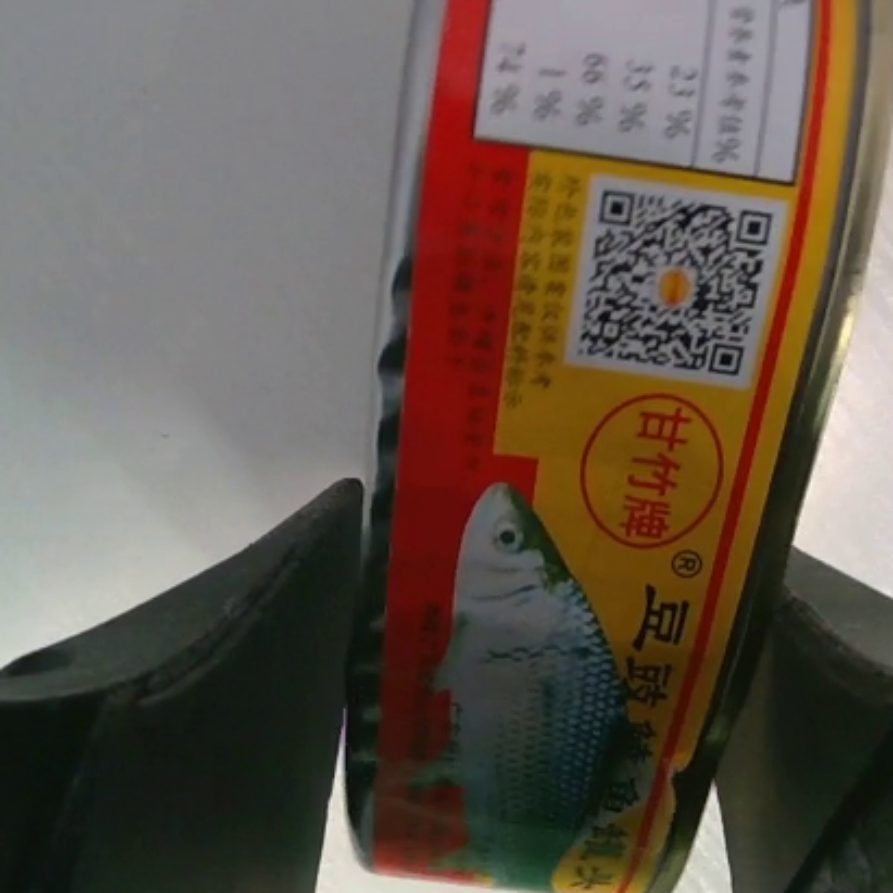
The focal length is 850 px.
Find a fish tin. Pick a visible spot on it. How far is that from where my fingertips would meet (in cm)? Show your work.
Where the fingertips would meet: pixel (519, 502), depth: about 14.9 cm
Fish tin: pixel (652, 70), depth: about 7.1 cm
Ahead = object depth - fingertip depth = 7.1 - 14.9 = -7.8 cm
Right of the fingertips: about 1.2 cm
Down from the fingertips: about -4.6 cm
Total distance = sqrt(ahead^2 + right^2 + down^2) = sqrt((-7.8)^2 + 1.2^2 + (-4.6)^2) = 9.1 cm
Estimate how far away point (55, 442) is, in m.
0.153
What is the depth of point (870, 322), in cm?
15.2
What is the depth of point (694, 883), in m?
0.196
